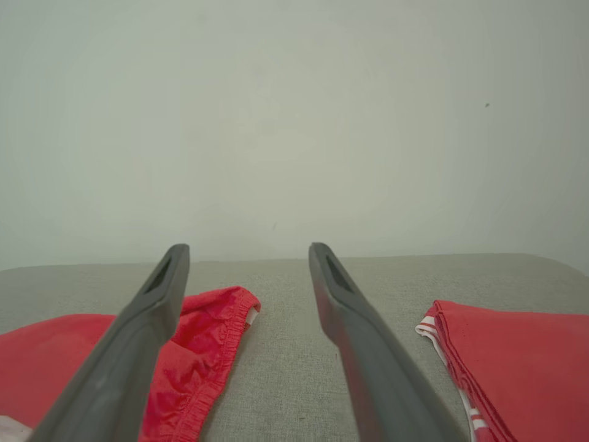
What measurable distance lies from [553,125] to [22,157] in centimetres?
105.5

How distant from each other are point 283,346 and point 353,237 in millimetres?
366

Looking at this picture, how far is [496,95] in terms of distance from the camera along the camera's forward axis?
0.518 m

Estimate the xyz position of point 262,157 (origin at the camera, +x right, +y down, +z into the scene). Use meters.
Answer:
(-0.061, -0.122, 0.578)

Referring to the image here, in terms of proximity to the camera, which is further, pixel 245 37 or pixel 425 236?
pixel 425 236

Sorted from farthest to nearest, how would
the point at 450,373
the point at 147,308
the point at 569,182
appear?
the point at 569,182
the point at 450,373
the point at 147,308

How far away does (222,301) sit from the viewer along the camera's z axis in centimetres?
29.6

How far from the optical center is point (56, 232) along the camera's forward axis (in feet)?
2.248

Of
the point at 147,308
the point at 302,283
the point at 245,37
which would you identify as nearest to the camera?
the point at 147,308

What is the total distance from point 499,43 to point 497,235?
0.326 m

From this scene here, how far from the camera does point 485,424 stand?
214 millimetres

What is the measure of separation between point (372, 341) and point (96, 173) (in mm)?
719

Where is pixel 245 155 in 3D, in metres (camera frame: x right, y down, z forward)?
(-0.094, -0.128, 0.578)

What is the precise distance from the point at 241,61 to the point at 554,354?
551 mm

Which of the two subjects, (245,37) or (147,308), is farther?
(245,37)

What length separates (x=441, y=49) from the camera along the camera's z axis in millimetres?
498

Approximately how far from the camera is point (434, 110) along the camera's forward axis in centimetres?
53.1

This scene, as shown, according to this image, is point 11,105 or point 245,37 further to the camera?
point 11,105

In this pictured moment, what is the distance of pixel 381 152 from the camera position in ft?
1.842

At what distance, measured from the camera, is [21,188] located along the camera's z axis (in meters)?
0.647

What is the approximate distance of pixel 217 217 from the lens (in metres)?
0.632

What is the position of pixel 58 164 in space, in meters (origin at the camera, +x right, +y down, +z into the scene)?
(-0.531, -0.127, 0.616)

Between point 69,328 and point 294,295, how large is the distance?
242 mm
